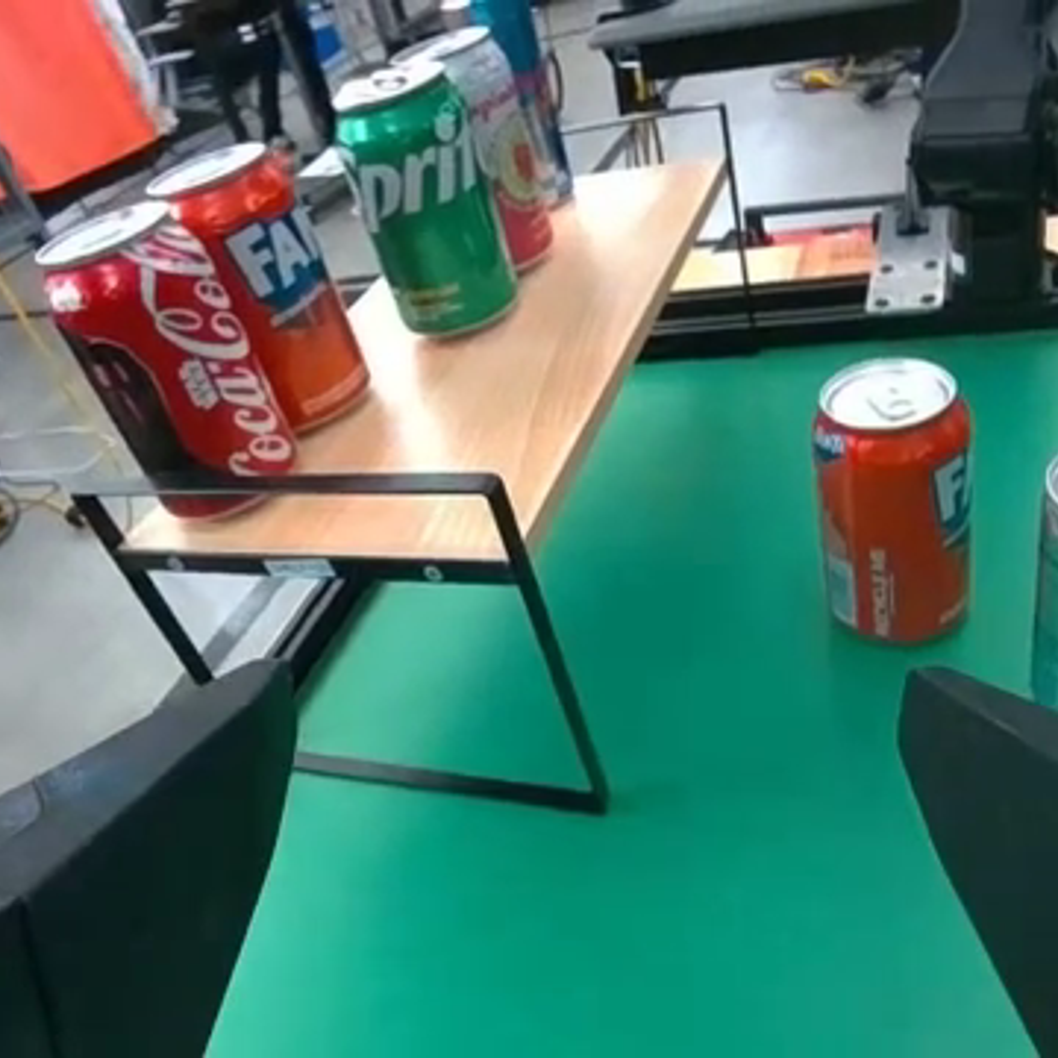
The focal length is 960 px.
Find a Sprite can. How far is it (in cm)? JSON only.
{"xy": [424, 195], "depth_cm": 44.1}
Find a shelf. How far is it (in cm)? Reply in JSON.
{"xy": [536, 380], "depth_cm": 43.5}
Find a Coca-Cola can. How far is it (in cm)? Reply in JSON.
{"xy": [148, 339], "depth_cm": 35.5}
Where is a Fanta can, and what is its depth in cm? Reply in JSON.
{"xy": [263, 268], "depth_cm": 40.4}
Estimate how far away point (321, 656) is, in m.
0.560
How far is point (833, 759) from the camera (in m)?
0.410
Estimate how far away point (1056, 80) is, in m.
0.561
